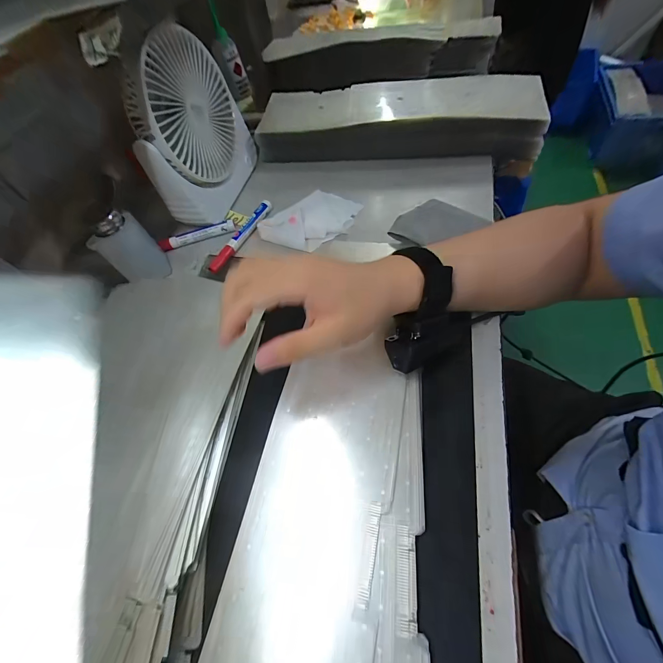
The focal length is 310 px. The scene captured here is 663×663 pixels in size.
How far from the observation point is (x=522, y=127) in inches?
16.63

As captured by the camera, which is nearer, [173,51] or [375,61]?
[173,51]

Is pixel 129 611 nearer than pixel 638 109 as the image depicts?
Yes

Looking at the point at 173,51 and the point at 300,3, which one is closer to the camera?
the point at 173,51

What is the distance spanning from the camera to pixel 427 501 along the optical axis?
0.830 ft

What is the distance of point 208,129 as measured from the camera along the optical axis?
0.42m

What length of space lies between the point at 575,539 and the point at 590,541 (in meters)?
0.02

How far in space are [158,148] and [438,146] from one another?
0.38m

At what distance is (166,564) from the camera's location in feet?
0.76

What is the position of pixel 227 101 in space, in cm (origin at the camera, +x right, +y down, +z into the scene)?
(-15.4, -34.3, 45.8)

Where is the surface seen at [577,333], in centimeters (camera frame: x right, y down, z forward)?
(58.4, 0.4, 73.0)

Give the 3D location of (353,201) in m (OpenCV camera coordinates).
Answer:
(0.033, -0.194, 0.458)

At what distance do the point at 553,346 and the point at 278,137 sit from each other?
2.516ft

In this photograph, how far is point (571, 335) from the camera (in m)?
0.73

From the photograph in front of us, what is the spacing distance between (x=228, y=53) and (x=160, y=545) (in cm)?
87.3

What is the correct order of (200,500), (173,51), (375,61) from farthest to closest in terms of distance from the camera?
1. (375,61)
2. (173,51)
3. (200,500)

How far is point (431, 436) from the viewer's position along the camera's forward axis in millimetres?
275

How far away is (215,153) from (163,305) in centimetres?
25.5

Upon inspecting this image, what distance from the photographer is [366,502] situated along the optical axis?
238 millimetres

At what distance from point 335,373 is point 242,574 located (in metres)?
0.17

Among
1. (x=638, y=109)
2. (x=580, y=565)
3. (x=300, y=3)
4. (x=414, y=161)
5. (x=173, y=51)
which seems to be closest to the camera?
(x=580, y=565)

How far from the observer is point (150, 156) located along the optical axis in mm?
376

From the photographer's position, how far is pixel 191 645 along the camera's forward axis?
0.741ft
